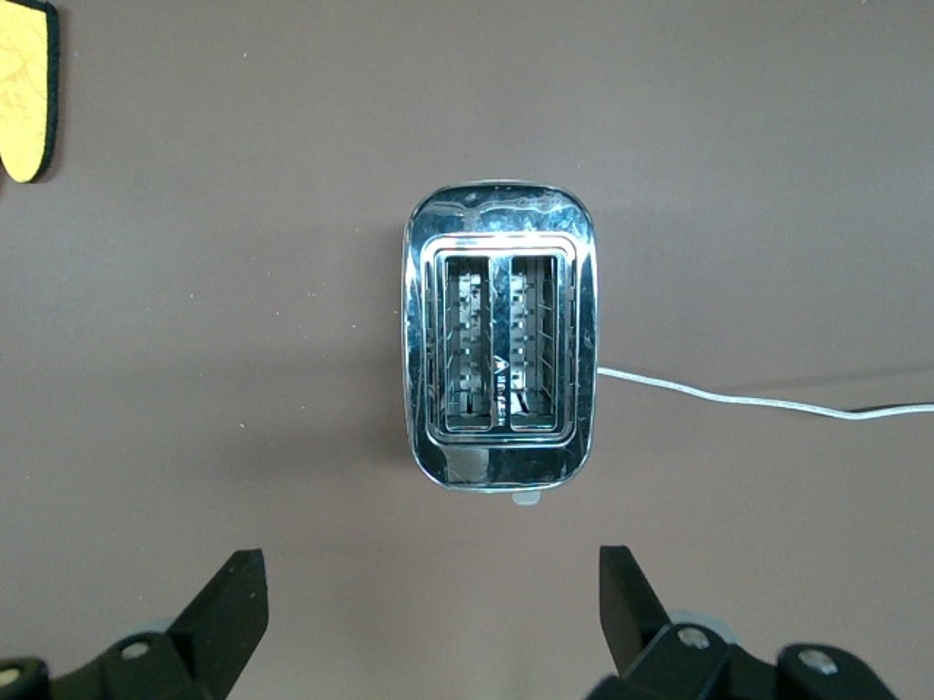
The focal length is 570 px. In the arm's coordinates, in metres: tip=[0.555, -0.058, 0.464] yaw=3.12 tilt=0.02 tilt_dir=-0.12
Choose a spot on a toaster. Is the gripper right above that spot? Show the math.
Toaster: at (501, 356)
Going straight down, the gripper lands at: (464, 372)
Offset right in the image ≈ 0.031 m
Offset up in the image ≈ 0.024 m
Image right, in the arm's axes = (cos(yaw), sin(yaw)) = (cos(3.12), sin(3.12)) = (-1.000, 0.022)
Image up, in the arm's axes = (-sin(yaw), cos(yaw)) = (-0.022, -1.000)
Move = offset right × image right + offset up × image up = 0.031 × (-1.000, 0.022) + 0.024 × (-0.022, -1.000) = (-0.032, -0.023) m
Goal = tip + move = (0.555, -0.058) + (-0.032, -0.023) = (0.523, -0.081) m
Distance to move = √((-0.032)² + (-0.023)²) = 0.039 m
Lined up (within 0.02 m)? 0.039 ≥ 0.02, so no
